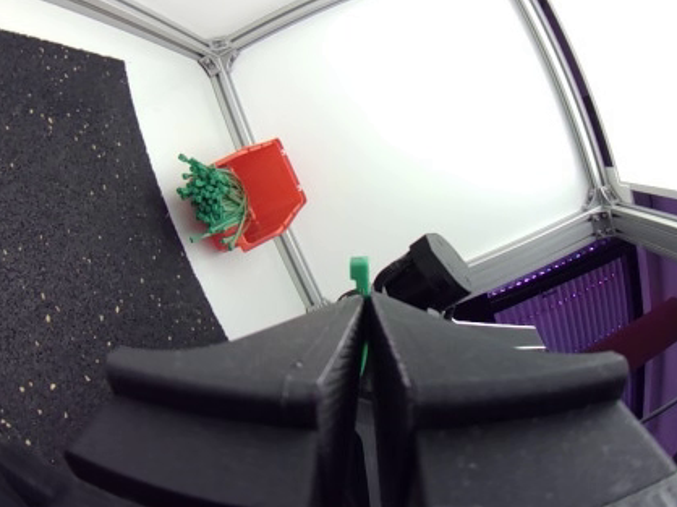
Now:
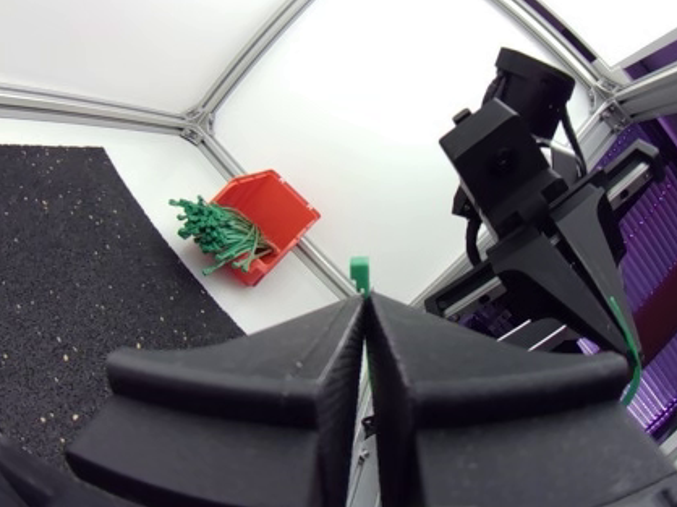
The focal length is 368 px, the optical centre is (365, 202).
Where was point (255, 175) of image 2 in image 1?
[262, 143]
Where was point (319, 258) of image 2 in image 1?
[290, 239]
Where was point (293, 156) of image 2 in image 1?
[300, 127]
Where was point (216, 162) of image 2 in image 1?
[222, 101]
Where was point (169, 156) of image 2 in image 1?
[182, 83]
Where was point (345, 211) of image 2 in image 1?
[330, 201]
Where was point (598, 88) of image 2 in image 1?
[600, 192]
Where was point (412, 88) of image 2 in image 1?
[439, 114]
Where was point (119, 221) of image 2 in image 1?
[120, 156]
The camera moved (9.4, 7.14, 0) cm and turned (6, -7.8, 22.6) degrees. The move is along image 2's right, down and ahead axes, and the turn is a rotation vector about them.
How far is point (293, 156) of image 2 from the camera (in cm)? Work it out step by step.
Match in image 1: (300, 127)
Lens distortion: small
Corrected for the turn = (300, 127) rotated by (-6, 7.8, -22.6) degrees = (334, 187)
Parallax in x = 334 − 293 = 41 px
Pixels from centre = 334 − 365 = -31 px
Depth = (focal length × move right − pixels from centre × move ahead) ÷ parallax = (368 × 9.4 − (-31) × 0) ÷ 41 = (3459.2 − 0) ÷ 41 = 3459.2 ÷ 41 = 84.4 cm
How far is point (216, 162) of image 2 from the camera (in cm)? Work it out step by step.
Match in image 1: (222, 101)
Lens distortion: too large to triangulate
Depth ≈ 85.1 cm
